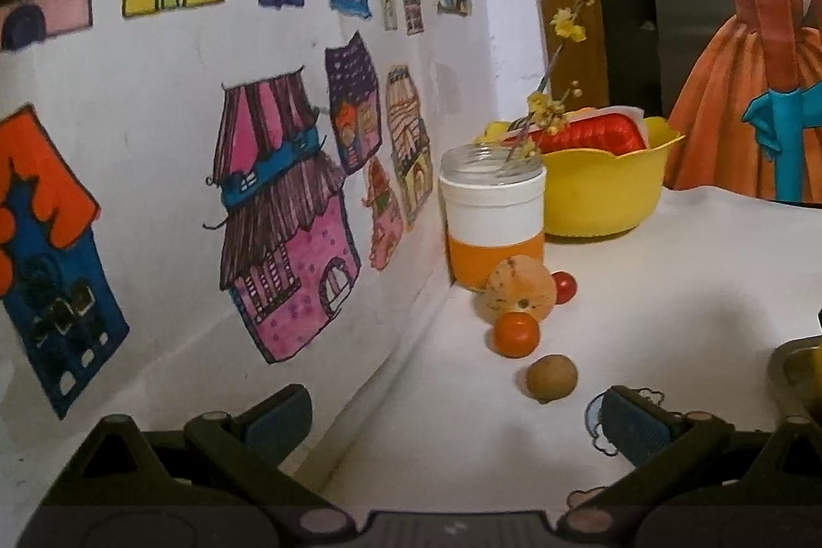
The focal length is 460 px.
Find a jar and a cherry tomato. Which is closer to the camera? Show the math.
Jar: pixel (491, 195), depth ≈ 32.4 cm
Cherry tomato: pixel (515, 330), depth ≈ 28.6 cm
Depths: 28.6 < 32.4
Answer: cherry tomato
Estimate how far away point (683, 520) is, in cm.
5.3
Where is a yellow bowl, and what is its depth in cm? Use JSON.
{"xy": [597, 192], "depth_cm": 38.1}
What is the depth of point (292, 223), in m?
0.178
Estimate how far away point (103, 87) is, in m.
0.092
